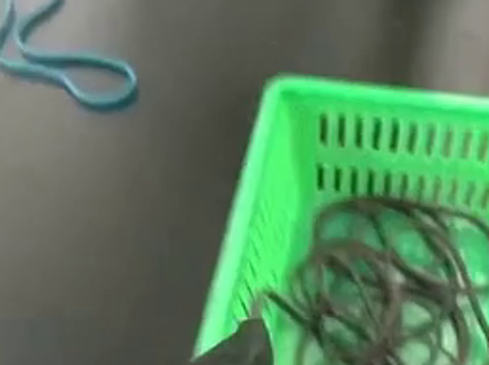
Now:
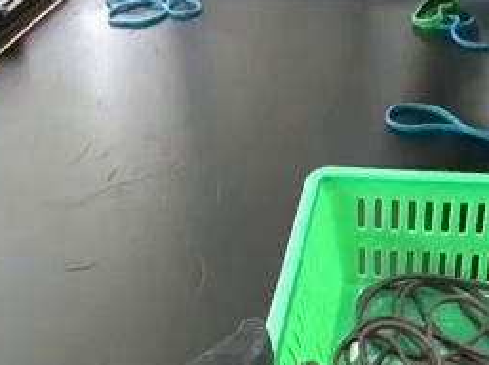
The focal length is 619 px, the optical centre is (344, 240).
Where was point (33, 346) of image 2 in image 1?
out of view
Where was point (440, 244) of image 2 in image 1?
[403, 166]
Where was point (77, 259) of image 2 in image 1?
[13, 156]
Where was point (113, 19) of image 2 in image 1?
out of view
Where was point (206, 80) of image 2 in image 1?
out of view
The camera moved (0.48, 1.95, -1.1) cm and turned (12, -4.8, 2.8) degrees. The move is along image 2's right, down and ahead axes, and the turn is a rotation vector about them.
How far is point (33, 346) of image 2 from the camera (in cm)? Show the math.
Same point in image 1: out of view, so can't triangulate
Estimated depth ≈ 26.5 cm
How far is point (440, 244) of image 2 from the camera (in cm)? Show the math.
Same point in image 1: (403, 166)
Lens distortion: small
Corrected for the turn = (403, 166) rotated by (-12, 4.8, -2.8) degrees = (455, 292)
Parallax in y = 292 − 244 = 48 px
Pixels from centre = 292 − 240 = 52 px
Depth = (focal length × move down − pixels from centre × move ahead) / parallax = (619 × 1.95 − 52 × (-1.1)) / 48 = (1207.05 − (-57.2)) / 48 = 1264.25 / 48 = 26.3 cm
